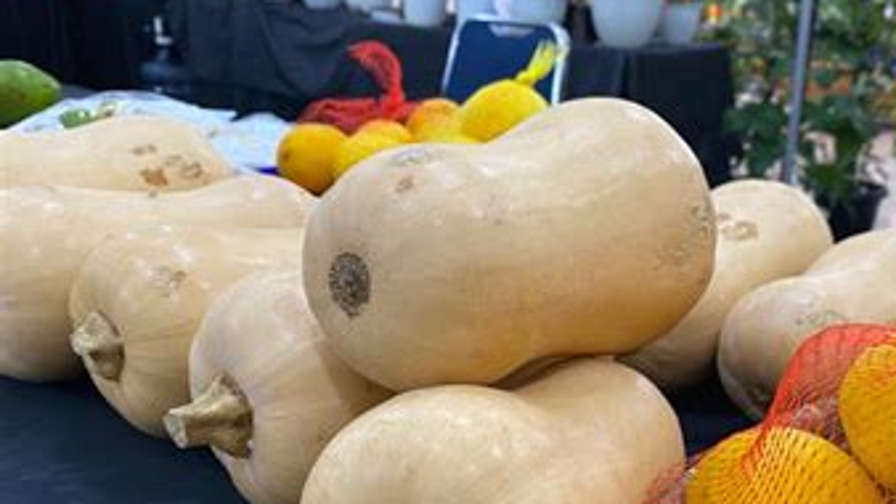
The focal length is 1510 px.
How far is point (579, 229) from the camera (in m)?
0.719
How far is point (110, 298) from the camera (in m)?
0.777
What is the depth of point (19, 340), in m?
0.832
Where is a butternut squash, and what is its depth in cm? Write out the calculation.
Location: (512, 248)
Edge pixels: (311, 295), (709, 200)
Size in pixels = sqrt((709 - 311)**2 + (295 - 200)**2) = 409 px
Real size ~ 19.0 cm
Depth = focal length * real size / size in pixels = 1510 * 19.0 / 409 = 70.1 cm
